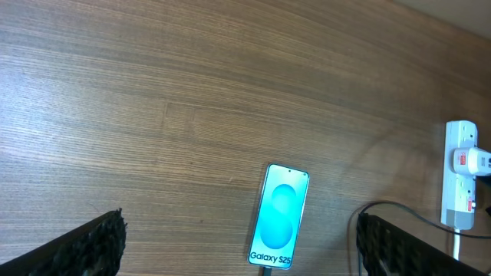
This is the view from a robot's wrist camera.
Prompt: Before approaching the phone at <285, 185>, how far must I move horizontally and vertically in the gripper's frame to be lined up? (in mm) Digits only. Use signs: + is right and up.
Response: [59, -154]

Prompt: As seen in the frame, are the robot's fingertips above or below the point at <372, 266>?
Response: above

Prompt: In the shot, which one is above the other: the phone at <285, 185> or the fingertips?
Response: the phone at <285, 185>

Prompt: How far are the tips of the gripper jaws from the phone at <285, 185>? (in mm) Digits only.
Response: 286

